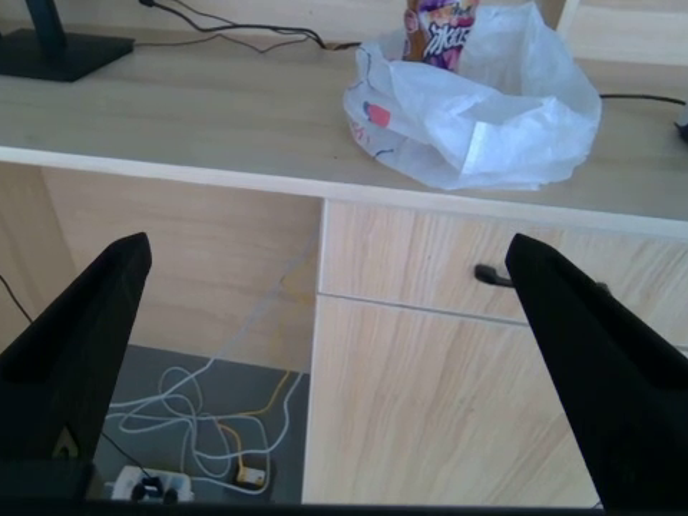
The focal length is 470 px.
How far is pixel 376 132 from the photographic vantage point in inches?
16.62

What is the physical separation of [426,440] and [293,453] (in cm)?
54.9

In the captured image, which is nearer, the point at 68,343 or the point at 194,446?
the point at 68,343

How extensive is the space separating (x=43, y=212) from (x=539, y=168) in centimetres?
98.5

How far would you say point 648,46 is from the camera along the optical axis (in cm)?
72.1

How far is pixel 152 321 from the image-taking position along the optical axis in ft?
3.930

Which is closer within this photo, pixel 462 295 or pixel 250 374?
pixel 462 295

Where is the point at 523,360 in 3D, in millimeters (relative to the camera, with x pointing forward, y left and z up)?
(520, -190, -110)

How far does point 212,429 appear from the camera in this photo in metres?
1.106

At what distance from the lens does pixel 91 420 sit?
3.48 inches

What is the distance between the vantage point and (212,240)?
39.28 inches

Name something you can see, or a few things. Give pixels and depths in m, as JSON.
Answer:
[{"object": "bag", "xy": [486, 116], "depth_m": 0.352}]

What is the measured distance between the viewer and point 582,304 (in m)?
0.107

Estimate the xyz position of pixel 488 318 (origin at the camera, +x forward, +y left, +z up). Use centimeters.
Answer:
(49.0, -14.4, -6.2)

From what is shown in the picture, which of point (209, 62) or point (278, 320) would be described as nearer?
point (209, 62)

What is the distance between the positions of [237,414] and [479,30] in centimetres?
96.7

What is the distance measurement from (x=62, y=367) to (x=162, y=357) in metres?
1.272

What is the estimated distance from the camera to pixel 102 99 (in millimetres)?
522
